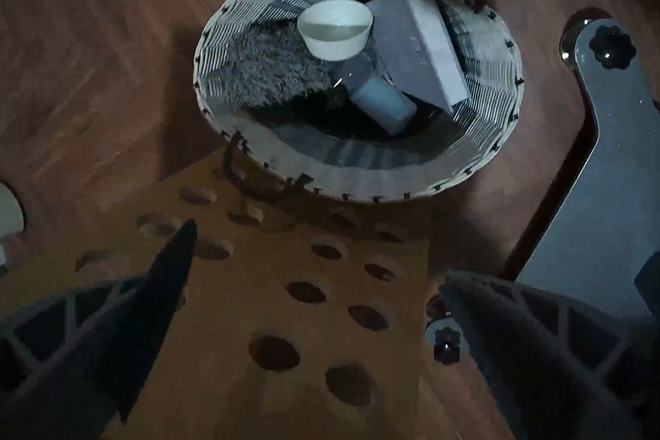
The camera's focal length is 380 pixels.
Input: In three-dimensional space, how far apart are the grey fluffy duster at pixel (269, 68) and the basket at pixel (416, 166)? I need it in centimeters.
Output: 25.5
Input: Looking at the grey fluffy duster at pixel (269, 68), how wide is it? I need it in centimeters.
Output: 14.2
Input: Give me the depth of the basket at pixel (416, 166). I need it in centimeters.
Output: 54.7
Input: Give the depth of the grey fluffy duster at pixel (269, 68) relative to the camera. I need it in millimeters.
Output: 552
